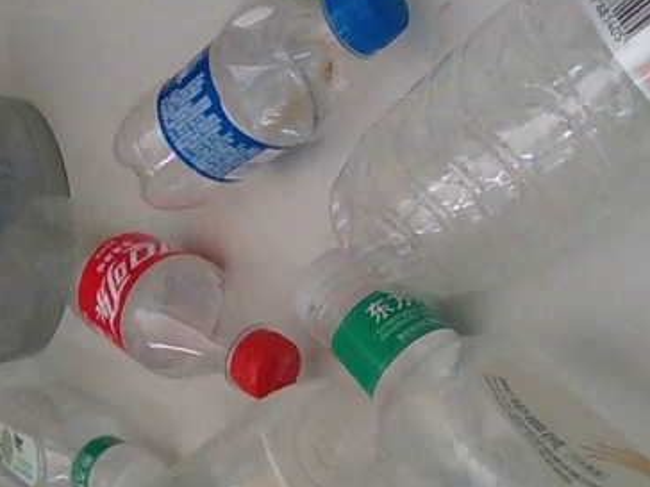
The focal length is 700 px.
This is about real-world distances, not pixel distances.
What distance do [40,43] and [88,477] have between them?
12.67 inches

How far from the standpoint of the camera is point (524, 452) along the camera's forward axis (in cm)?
20.3

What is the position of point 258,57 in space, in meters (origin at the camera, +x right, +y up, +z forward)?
(-0.026, 0.073, 0.277)

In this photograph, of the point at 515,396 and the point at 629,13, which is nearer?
the point at 629,13

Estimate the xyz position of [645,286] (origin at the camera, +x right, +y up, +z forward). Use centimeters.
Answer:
(10.5, -1.4, 23.1)

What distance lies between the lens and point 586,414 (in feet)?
0.758

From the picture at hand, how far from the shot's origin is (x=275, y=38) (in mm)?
275

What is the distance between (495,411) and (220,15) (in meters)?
0.261

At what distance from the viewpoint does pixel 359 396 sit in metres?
0.284

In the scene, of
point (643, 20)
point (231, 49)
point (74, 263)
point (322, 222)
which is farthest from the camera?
point (74, 263)

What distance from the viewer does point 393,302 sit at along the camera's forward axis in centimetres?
26.1

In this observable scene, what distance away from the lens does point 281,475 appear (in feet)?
0.850

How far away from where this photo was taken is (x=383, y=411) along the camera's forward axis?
23.9 centimetres

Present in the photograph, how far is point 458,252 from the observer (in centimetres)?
22.6

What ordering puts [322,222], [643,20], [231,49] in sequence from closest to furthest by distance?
[643,20], [231,49], [322,222]

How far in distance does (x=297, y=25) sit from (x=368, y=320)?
117 mm

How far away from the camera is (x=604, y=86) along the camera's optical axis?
180 millimetres

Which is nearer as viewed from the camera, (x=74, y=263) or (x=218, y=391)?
(x=218, y=391)

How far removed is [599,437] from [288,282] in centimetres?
17.0

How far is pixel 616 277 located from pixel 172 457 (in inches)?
11.49

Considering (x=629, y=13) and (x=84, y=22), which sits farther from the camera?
(x=84, y=22)

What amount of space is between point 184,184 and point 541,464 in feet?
0.669

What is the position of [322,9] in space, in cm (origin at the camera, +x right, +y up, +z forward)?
(-0.1, 8.8, 26.8)
